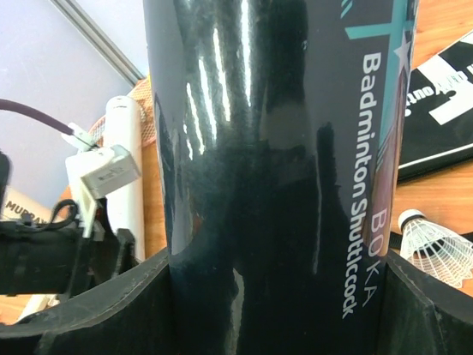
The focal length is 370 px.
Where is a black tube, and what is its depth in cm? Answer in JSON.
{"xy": [281, 72], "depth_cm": 7.1}
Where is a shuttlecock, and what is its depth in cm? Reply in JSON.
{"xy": [435, 249], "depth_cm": 30.2}
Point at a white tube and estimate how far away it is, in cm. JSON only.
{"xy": [122, 122], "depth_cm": 67.4}
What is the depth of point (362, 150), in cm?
8.2
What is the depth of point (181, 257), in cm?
9.6
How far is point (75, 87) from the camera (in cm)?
86.6
